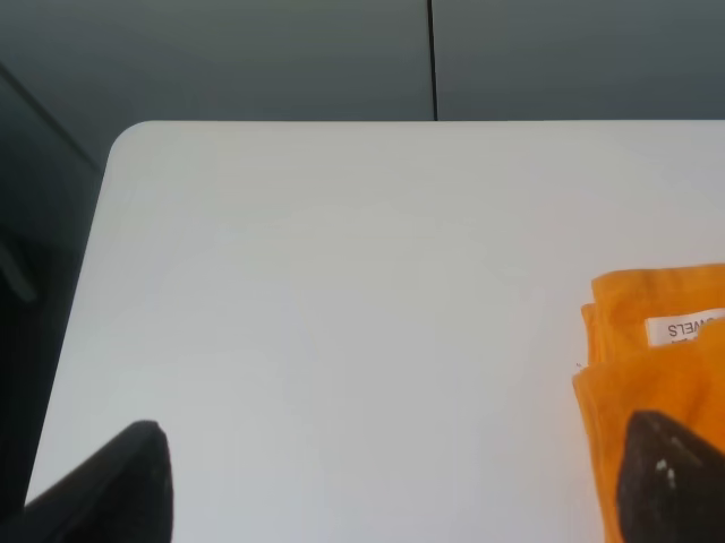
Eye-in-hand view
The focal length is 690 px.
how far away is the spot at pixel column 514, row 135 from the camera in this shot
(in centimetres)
~50.6 centimetres
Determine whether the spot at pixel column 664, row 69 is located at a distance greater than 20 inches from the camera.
yes
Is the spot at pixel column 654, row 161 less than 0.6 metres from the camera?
yes
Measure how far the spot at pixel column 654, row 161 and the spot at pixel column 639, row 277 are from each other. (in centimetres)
~10.6 centimetres
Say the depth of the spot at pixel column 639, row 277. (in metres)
~0.426 metres
